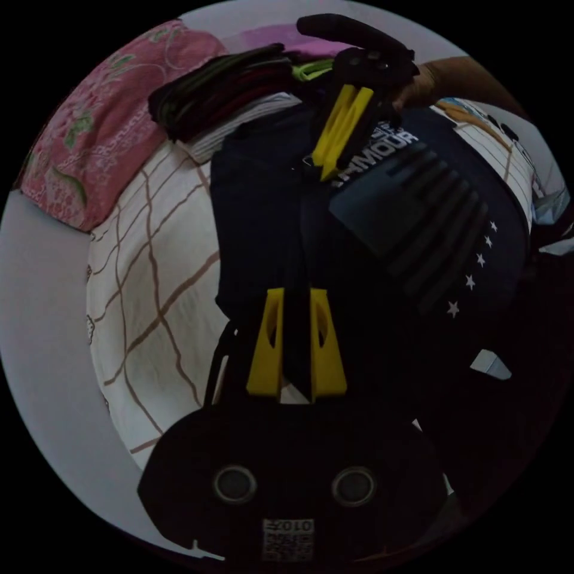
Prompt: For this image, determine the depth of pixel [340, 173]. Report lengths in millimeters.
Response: 210 mm

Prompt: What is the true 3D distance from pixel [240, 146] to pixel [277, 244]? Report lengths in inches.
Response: 11.0 in

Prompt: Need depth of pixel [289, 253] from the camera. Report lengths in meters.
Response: 0.209 m

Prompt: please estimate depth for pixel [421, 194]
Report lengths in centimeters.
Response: 18.2 cm

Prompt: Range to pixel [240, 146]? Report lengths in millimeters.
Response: 274 mm

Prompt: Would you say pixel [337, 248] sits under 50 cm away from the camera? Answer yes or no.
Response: yes

